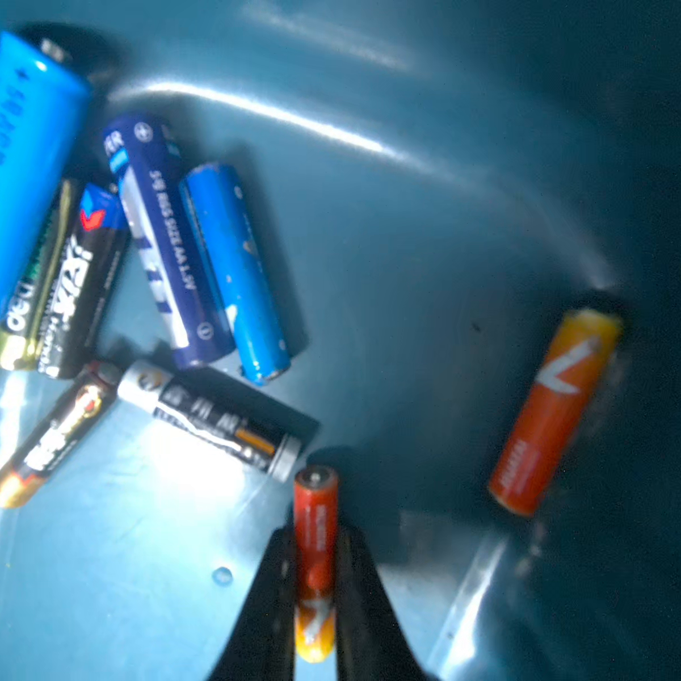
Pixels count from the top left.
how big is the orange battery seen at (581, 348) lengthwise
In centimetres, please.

At its longest, the orange battery seen at (581, 348) measures roughly 4.4 cm.

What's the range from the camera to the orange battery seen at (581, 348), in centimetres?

The orange battery seen at (581, 348) appears at a camera distance of 7.8 cm.

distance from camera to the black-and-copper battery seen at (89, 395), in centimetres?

The depth of the black-and-copper battery seen at (89, 395) is 8.8 cm.

